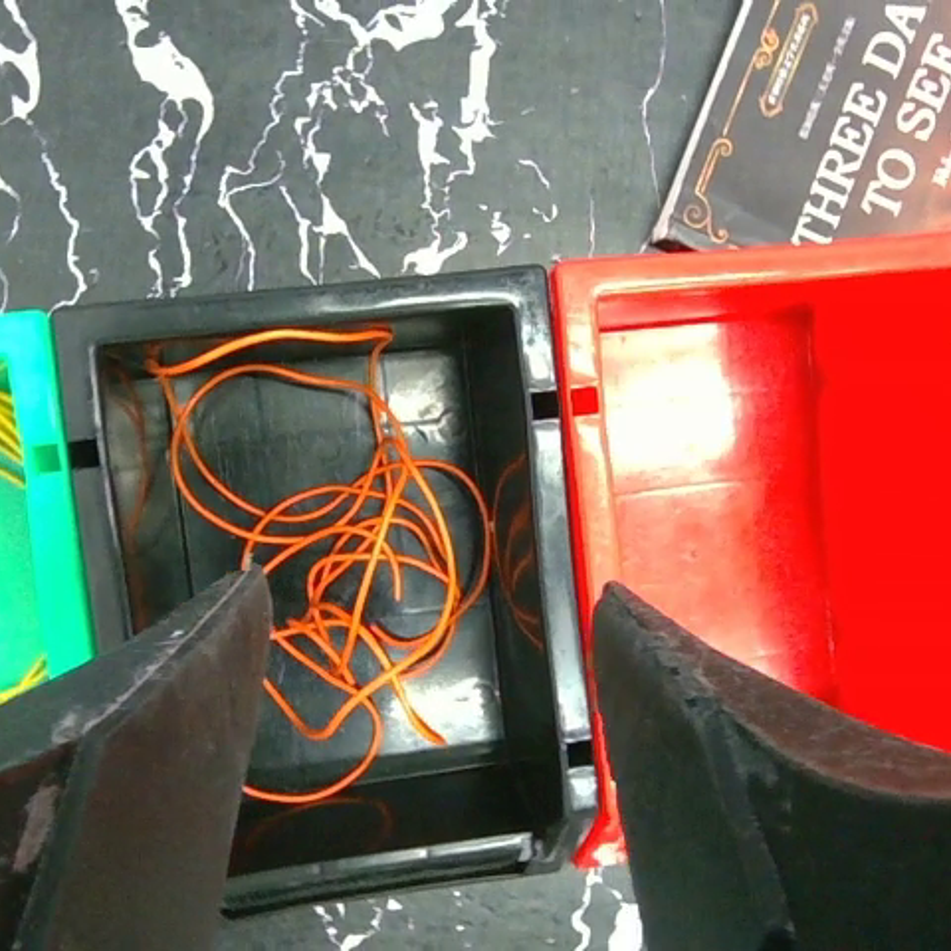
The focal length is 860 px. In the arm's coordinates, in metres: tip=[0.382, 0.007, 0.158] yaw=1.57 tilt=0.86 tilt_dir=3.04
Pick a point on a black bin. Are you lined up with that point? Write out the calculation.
Black bin: at (466, 811)
Where the gripper would land if it went straight down: (385, 531)
Error right in the picture ≈ 0.025 m
Error up in the picture ≈ -0.088 m
Picture right, in the arm's axes = (cos(yaw), sin(yaw)) = (cos(1.57), sin(1.57)) = (0.001, 1.000)
Picture up, in the arm's axes = (-sin(yaw), cos(yaw)) = (-1.000, 0.001)
Move = error right × picture right + error up × picture up = 0.025 × (0.001, 1.000) + (-0.088) × (-1.000, 0.001) = (0.088, 0.025) m
New position = tip + move = (0.382, 0.007) + (0.088, 0.025) = (0.470, 0.032) m
Length of the move = √(0.088² + 0.025²) = 0.091 m
Lined up (within 0.02 m)? 0.091 ≥ 0.02, so no
